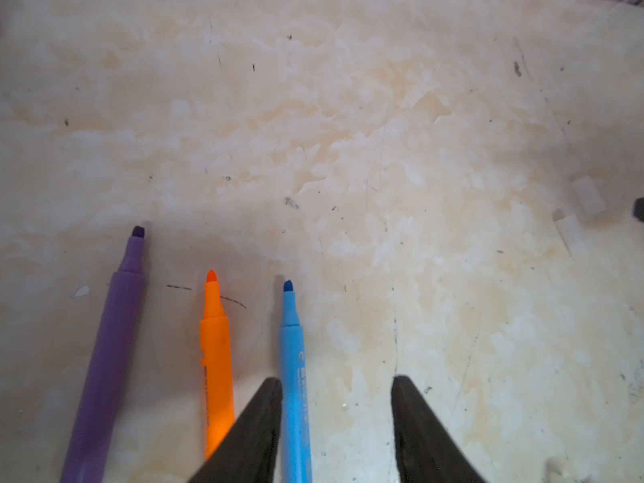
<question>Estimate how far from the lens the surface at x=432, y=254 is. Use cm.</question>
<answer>21.0 centimetres</answer>
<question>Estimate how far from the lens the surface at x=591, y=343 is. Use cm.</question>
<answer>22.1 centimetres</answer>
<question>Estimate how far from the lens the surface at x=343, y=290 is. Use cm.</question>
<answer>18.6 centimetres</answer>
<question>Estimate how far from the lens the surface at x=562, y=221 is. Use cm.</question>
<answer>25.1 centimetres</answer>
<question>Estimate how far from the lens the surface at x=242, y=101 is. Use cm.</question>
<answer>20.9 centimetres</answer>
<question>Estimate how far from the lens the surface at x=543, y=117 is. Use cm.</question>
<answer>28.9 centimetres</answer>
